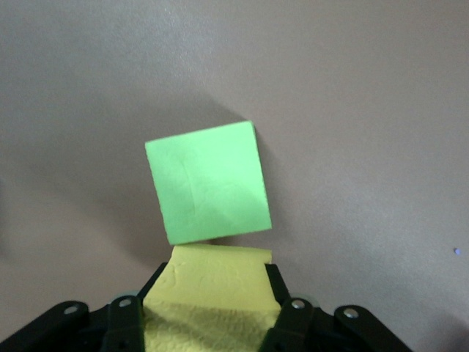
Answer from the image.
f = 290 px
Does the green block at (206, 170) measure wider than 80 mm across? nope
